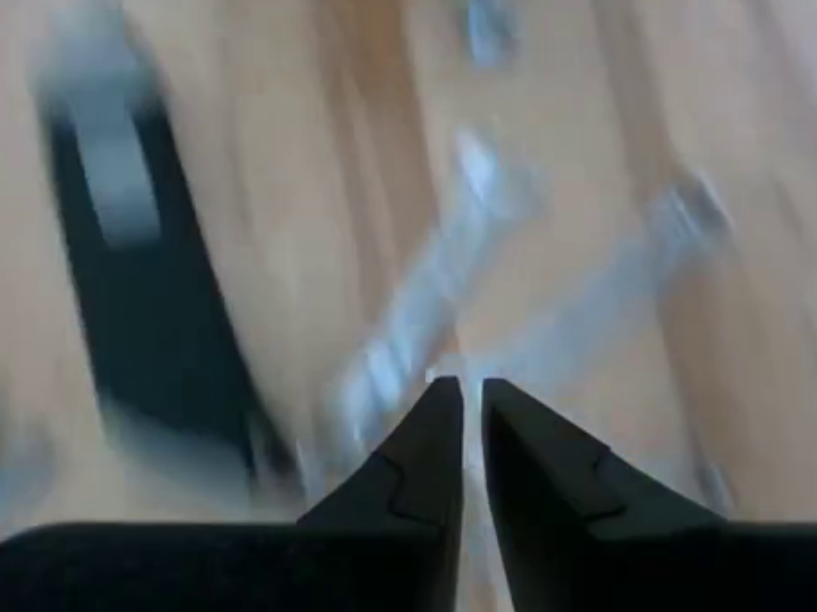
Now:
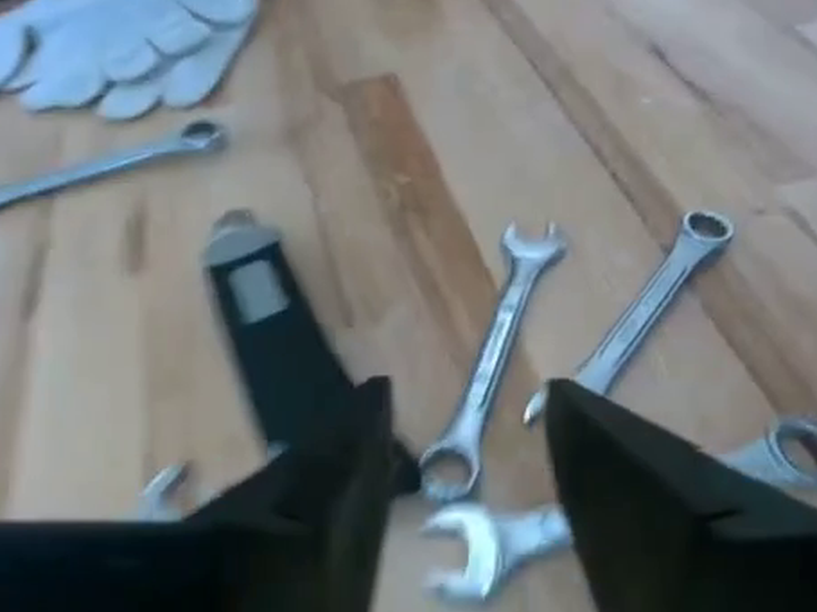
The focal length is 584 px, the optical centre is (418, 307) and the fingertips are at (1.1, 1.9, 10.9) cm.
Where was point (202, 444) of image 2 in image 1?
[17, 365]
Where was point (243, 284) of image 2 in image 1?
[102, 175]
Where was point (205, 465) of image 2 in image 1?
[23, 393]
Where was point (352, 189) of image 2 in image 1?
[283, 16]
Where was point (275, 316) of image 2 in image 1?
[148, 250]
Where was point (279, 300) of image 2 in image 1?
[157, 215]
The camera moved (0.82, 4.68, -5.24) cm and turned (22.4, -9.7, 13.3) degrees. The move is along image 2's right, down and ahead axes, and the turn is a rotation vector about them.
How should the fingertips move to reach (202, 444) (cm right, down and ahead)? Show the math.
Match in image 1: (17, 365)
Lens distortion: small
Without the rotation = (17, 365) rotated by (-22.4, 9.7, -13.3) degrees = (153, 688)
Disparity in y = 688 − 444 = 244 px
Pixels from centre = 688 − 307 = 381 px
Depth = (focal length × move down − pixels from centre × move ahead) ÷ disparity = (584 × 4.68 − 381 × (-5.24)) ÷ 244 = (2733.12 − (-1996.44)) ÷ 244 = 4729.56 ÷ 244 = 19.4 cm
Right of the camera = (x − centre x) × depth ÷ focal length = (202 − 418) × 19.4 ÷ 584 = -7.2 cm
Down from the camera = (y − centre y) × depth ÷ focal length = (444 − 307) × 19.4 ÷ 584 = 4.6 cm
From the fingertips = (right, down, depth) − fingertips = (-7.2, 4.6, 19.4) − (1.1, 1.9, 10.9) = (-8.3, 2.7, 8.5) cm
If I closed now, would that point be between the fingertips? no
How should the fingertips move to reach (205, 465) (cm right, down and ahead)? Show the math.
Match in image 1: (23, 393)
Lens distortion: small
Without the rotation = (23, 393) rotated by (-22.4, 9.7, -13.3) degrees = (159, 721)
Disparity in y = 721 − 465 = 256 px
Pixels from centre = 721 − 307 = 414 px
Depth = (focal length × move down − pixels from centre × move ahead) ÷ disparity = (584 × 4.68 − 414 × (-5.24)) ÷ 256 = (2733.12 − (-2169.36)) ÷ 256 = 4902.48 ÷ 256 = 19.2 cm
Right of the camera = (x − centre x) × depth ÷ focal length = (205 − 418) × 19.2 ÷ 584 = -7.0 cm
Down from the camera = (y − centre y) × depth ÷ focal length = (465 − 307) × 19.2 ÷ 584 = 5.2 cm
From the fingertips = (right, down, depth) − fingertips = (-7.0, 5.2, 19.2) − (1.1, 1.9, 10.9) = (-8.1, 3.3, 8.3) cm
If I closed now, would that point be between the fingertips? no
